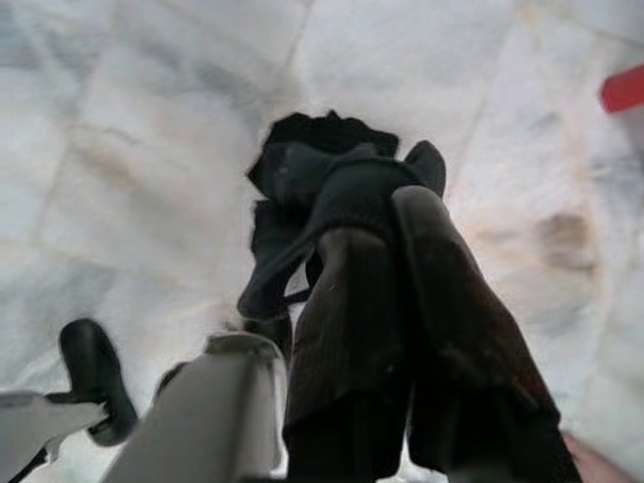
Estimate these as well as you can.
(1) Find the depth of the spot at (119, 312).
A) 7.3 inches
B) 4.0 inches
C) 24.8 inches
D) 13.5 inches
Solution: C) 24.8 inches
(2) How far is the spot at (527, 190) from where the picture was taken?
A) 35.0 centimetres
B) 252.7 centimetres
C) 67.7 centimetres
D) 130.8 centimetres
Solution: C) 67.7 centimetres
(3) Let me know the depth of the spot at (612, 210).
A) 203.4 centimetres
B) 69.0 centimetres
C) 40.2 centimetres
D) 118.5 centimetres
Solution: B) 69.0 centimetres
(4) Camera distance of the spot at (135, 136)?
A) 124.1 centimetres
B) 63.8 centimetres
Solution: B) 63.8 centimetres
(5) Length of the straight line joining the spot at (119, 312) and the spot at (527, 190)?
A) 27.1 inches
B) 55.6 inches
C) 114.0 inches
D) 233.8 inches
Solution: A) 27.1 inches
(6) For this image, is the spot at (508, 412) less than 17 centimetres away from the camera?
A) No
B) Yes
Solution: B) Yes
